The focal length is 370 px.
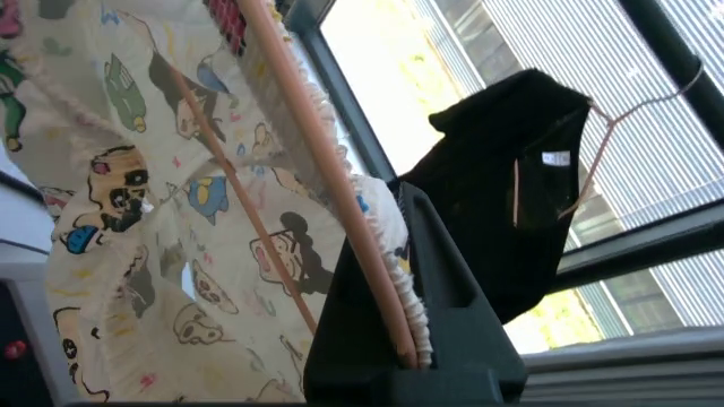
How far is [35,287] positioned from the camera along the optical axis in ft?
2.142
